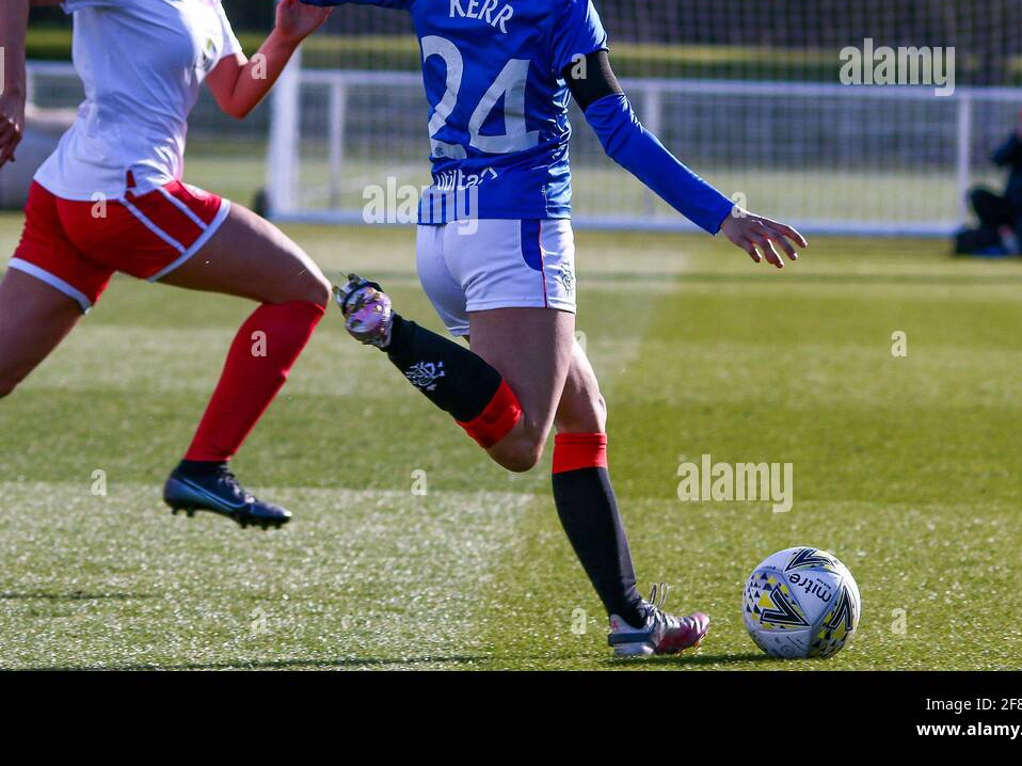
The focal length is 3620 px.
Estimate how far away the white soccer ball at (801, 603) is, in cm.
888.7
